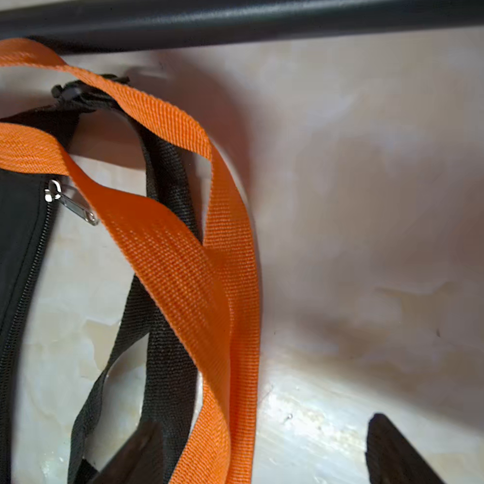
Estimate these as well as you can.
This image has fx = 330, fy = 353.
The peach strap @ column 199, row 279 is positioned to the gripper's left.
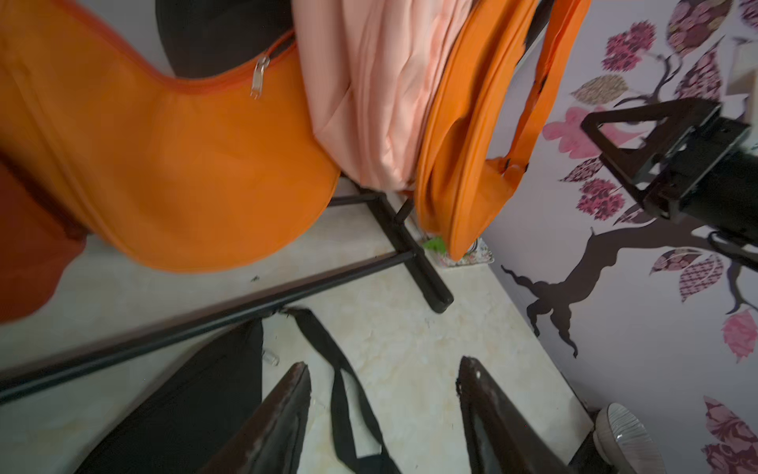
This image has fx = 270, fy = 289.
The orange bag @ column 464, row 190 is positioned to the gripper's right.
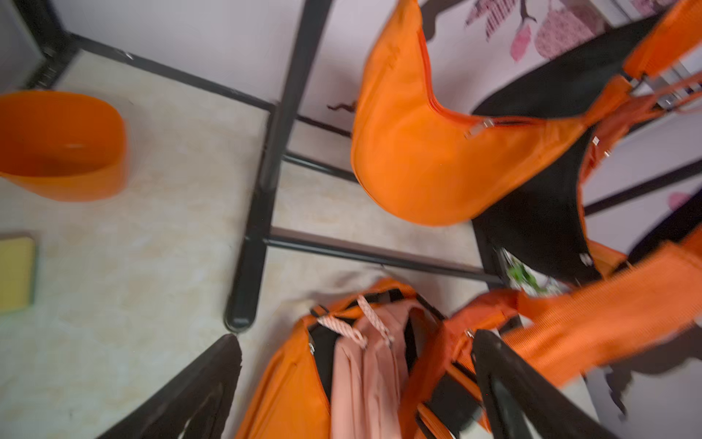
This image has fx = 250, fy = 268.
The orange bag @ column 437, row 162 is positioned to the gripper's right.
